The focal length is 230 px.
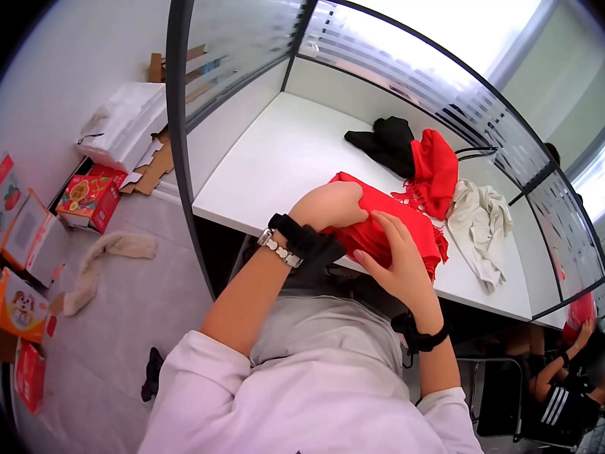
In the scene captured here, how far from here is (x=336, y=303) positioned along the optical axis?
16.25 inches

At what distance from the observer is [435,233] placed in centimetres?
45.1

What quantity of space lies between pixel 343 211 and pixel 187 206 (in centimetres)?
24.7

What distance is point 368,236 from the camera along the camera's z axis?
366mm

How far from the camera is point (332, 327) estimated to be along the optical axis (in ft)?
1.18

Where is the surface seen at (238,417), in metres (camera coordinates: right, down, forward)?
(-0.062, 0.171, 0.153)

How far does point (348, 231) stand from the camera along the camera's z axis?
0.36 m

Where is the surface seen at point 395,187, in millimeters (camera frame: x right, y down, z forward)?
(225, -100, 533)

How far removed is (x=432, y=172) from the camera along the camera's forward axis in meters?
0.52

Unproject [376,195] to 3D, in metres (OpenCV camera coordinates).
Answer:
(0.149, -0.065, 0.449)

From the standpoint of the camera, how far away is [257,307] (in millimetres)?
260

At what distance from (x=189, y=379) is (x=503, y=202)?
2.996 feet

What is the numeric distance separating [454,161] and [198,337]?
0.67 meters

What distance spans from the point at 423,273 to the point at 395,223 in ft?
0.28

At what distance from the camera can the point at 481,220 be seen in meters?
0.56

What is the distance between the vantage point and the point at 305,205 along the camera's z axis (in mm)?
277
